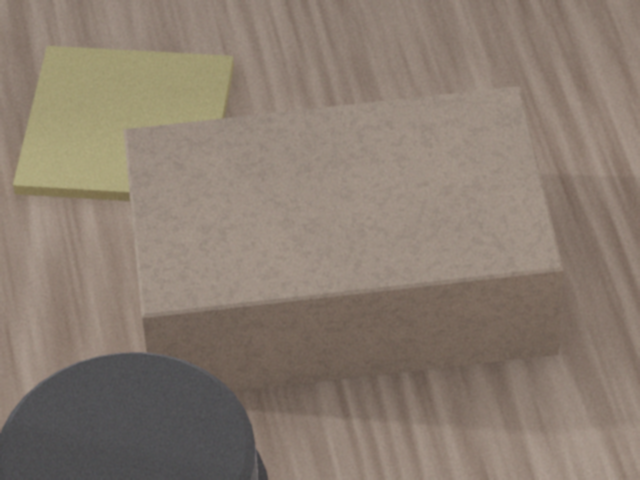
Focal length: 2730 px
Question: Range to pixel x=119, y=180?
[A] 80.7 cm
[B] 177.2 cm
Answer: A

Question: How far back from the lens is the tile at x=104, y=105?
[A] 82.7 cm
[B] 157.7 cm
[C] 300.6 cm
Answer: A

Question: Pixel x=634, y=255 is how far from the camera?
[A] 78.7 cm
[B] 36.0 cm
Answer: A

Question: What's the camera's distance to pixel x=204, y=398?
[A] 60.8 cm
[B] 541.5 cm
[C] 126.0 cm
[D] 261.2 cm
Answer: A

